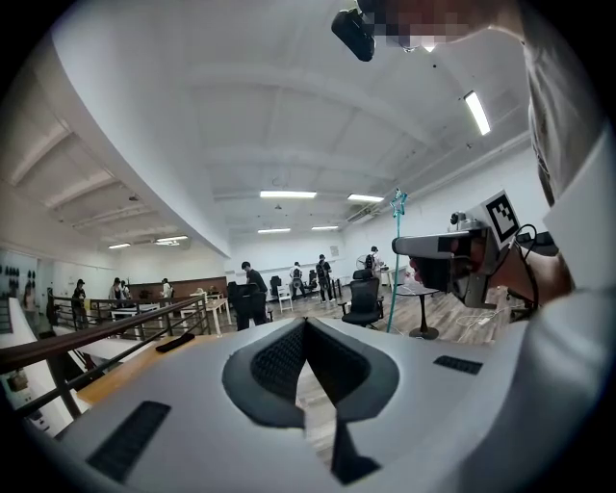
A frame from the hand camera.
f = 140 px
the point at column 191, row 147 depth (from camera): 175 cm
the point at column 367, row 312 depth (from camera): 199 cm
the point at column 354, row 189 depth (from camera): 439 cm
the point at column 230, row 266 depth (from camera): 552 cm
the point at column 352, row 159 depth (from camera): 316 cm
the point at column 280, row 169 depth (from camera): 315 cm
